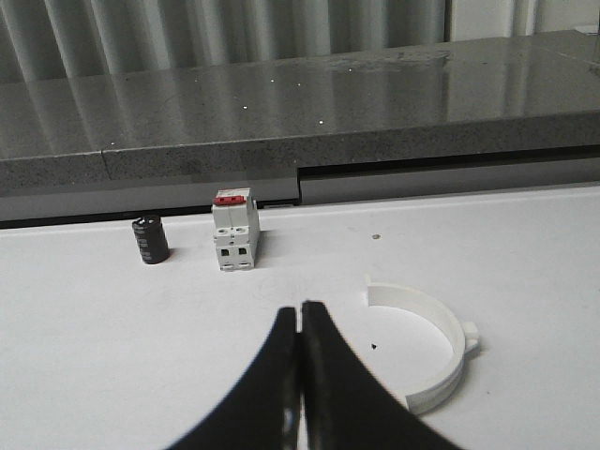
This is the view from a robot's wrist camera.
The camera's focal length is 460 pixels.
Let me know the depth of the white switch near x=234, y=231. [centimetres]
46.1 centimetres.

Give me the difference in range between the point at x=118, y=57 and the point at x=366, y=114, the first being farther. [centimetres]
43.8 centimetres.

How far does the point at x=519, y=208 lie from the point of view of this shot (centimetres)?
53.2 centimetres.

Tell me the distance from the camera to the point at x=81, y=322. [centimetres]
42.4 centimetres.

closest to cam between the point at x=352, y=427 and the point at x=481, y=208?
The point at x=352, y=427.

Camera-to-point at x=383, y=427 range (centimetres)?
6.5 centimetres.

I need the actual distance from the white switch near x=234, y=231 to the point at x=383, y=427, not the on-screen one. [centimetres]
40.4 centimetres.

